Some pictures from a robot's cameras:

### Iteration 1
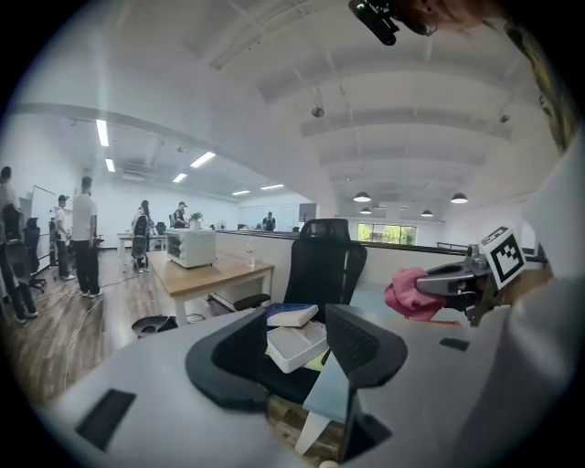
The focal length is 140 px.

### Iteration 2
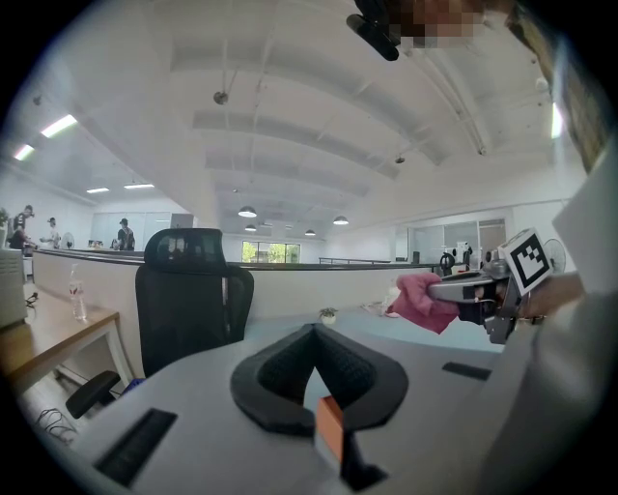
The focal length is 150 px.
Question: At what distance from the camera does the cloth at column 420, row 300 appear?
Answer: 0.19 metres

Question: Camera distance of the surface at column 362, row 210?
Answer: 4.94 metres

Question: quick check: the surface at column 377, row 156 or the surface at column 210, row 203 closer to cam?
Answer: the surface at column 377, row 156

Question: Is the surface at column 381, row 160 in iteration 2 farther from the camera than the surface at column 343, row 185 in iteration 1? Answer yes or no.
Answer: no

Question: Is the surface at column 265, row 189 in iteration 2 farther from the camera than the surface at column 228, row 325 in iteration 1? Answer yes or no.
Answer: yes

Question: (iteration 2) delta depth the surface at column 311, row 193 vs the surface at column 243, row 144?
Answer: 1.93 metres

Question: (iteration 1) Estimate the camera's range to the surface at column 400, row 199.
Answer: 4.87 metres

